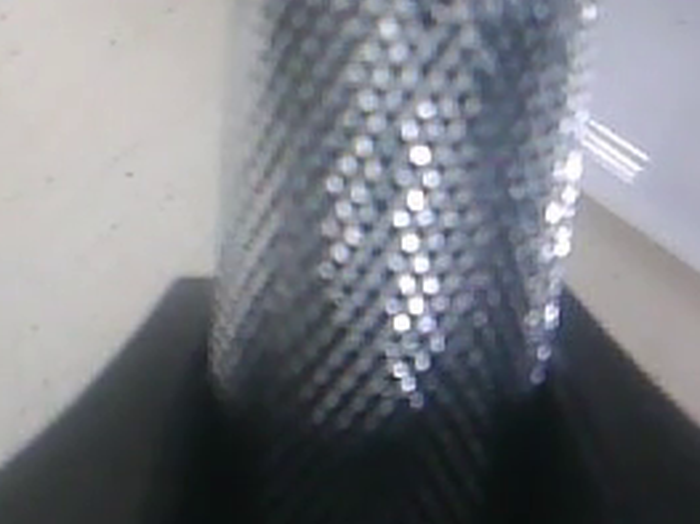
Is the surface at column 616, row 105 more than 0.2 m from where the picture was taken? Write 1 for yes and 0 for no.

1

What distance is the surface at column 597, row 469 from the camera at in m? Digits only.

0.089

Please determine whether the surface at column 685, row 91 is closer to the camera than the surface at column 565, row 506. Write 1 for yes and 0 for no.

0

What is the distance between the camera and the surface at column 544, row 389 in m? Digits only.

0.102

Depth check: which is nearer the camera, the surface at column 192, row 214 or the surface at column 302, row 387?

surface at column 302, row 387

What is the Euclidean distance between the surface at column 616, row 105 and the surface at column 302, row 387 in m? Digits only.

0.192

